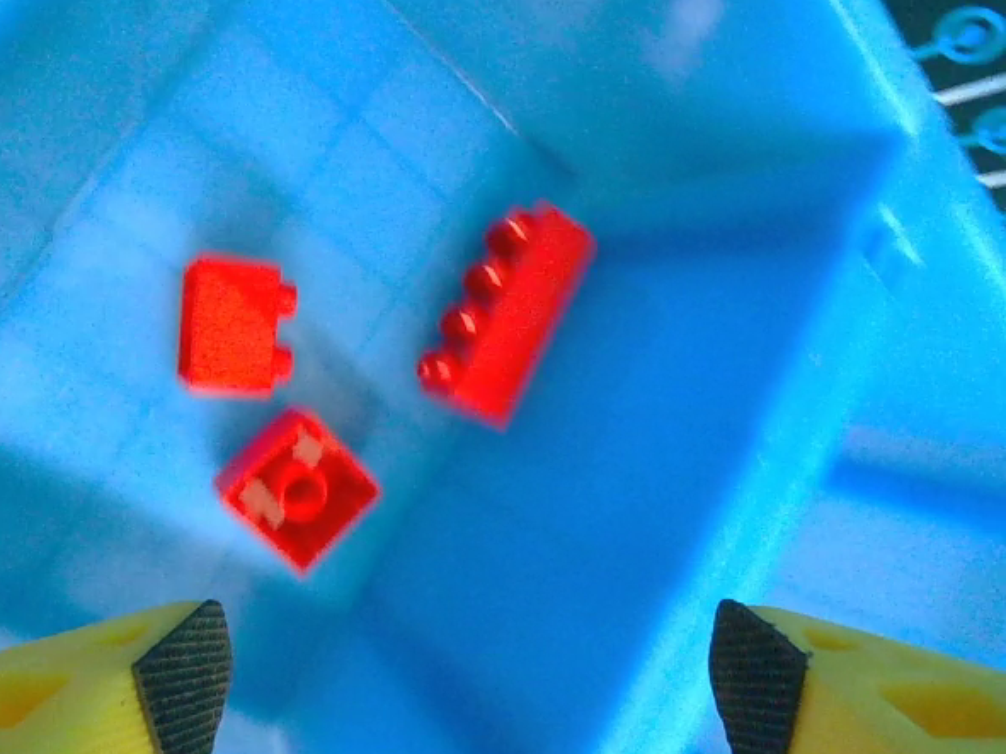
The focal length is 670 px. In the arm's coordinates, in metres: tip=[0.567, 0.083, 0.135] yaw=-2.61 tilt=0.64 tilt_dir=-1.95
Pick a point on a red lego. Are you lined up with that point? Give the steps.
Red lego: at (297, 484)
Where the gripper would land if it went straight down: (288, 490)
Offset right in the image ≈ 0.003 m
Offset up in the image ≈ 0.001 m
Image right, in the arm's axes = (cos(yaw), sin(yaw)) = (cos(-2.61), sin(-2.61)) = (-0.862, -0.507)
Image up, in the arm's axes = (-sin(yaw), cos(yaw)) = (0.507, -0.862)
Move = offset right × image right + offset up × image up = 0.003 × (-0.862, -0.507) + 0.001 × (0.507, -0.862) = (-0.002, -0.002) m
New position = tip + move = (0.567, 0.083) + (-0.002, -0.002) = (0.565, 0.081) m
Distance to move = √((-0.002)² + (-0.002)²) = 0.003 m
Lined up (within 0.02 m)? 0.003 < 0.02, so yes
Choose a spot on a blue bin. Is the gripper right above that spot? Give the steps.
Blue bin: at (497, 642)
Where the gripper would land if it went straight down: (288, 490)
Offset right in the image ≈ 0.035 m
Offset up in the image ≈ -0.030 m
Image right, in the arm's axes = (cos(yaw), sin(yaw)) = (cos(-2.61), sin(-2.61)) = (-0.862, -0.507)
Image up, in the arm's axes = (-sin(yaw), cos(yaw)) = (0.507, -0.862)
Move = offset right × image right + offset up × image up = 0.035 × (-0.862, -0.507) + (-0.030) × (0.507, -0.862) = (-0.045, 0.008) m
New position = tip + move = (0.567, 0.083) + (-0.045, 0.008) = (0.522, 0.091) m
Distance to move = √((-0.045)² + 0.008²) = 0.046 m
Lined up (within 0.02 m)? 0.046 ≥ 0.02, so no
